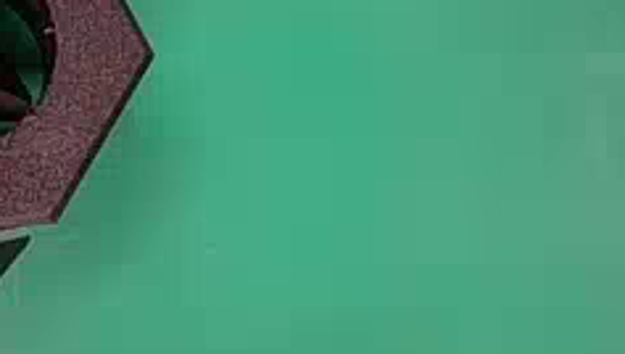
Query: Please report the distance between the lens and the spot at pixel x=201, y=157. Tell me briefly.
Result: It's roughly 22.5 cm from the lens.
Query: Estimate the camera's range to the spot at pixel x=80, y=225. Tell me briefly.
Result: The camera is 19.7 cm from the spot at pixel x=80, y=225.
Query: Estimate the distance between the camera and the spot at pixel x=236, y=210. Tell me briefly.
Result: Somewhere near 23.4 cm.
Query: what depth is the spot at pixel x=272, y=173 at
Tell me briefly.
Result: Estimated at 24.5 cm.
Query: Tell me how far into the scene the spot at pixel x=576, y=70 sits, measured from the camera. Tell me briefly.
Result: 38.0 cm.
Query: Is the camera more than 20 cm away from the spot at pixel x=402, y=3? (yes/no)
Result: yes
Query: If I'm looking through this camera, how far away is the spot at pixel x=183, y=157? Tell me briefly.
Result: The camera is 22.1 cm from the spot at pixel x=183, y=157.
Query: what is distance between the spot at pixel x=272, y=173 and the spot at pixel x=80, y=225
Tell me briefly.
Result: Approximately 8.3 cm.
